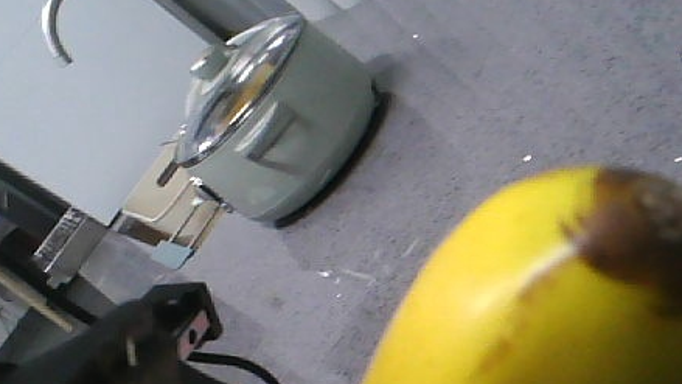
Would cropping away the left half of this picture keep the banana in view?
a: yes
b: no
a
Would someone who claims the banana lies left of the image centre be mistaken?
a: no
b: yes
b
